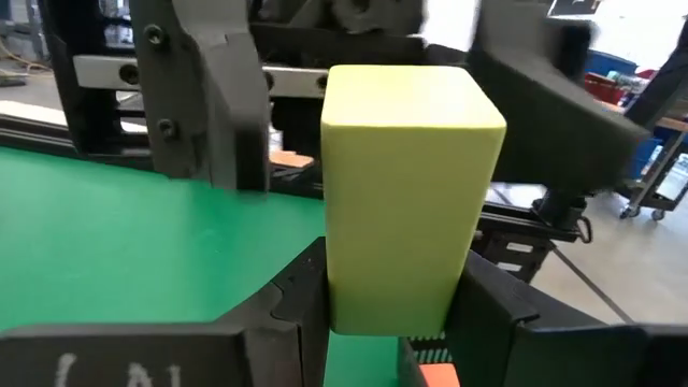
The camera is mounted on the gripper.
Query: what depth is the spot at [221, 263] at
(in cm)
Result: 35.9 centimetres
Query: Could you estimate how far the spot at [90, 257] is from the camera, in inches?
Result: 12.8 inches
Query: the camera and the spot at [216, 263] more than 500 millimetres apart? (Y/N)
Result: N
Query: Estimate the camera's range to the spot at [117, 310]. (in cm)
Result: 28.1 centimetres
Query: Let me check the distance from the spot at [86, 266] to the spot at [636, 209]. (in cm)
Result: 411.2 centimetres
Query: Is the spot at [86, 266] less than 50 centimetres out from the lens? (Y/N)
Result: Y
